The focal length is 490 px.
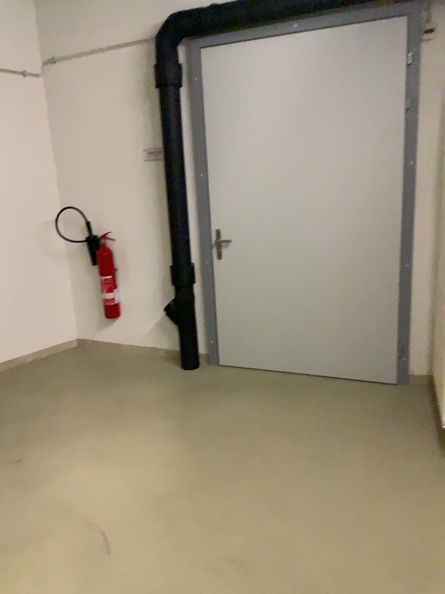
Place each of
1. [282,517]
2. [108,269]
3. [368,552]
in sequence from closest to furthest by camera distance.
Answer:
1. [368,552]
2. [282,517]
3. [108,269]

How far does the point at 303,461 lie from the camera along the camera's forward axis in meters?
2.57

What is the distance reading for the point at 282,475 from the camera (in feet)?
8.07

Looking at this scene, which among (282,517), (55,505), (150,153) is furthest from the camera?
(150,153)

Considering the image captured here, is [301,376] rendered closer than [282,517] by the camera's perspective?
No

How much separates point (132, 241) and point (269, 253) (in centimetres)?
124

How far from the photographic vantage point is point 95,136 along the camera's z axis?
4035mm

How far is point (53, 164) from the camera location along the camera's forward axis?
4.27m

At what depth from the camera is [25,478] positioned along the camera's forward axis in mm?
2576

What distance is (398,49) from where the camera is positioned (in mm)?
2930

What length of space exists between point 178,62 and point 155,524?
2.84 m

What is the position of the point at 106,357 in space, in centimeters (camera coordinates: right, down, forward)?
(-99, 58, 424)

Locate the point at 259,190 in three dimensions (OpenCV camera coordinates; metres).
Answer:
(0.27, -0.71, 3.47)

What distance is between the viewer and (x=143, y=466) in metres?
2.61

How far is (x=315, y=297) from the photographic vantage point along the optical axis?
3.49 metres

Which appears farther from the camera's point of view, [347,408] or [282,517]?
[347,408]

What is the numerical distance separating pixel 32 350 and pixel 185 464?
7.33 ft

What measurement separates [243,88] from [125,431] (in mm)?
2371

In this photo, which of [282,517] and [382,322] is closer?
[282,517]

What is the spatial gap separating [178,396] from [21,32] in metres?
3.11

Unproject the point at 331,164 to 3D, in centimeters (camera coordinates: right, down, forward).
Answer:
(72, -82, 323)

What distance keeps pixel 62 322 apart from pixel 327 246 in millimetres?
2508

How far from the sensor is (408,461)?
2.51m
